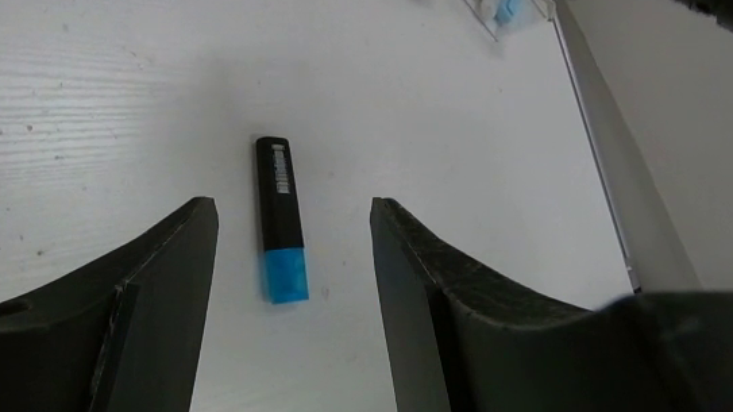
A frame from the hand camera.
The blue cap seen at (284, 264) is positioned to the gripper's left.
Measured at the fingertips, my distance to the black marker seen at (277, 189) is 18.3 cm.
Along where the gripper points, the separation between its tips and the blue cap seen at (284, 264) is 6.6 cm.
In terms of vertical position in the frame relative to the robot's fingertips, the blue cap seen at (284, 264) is further down.
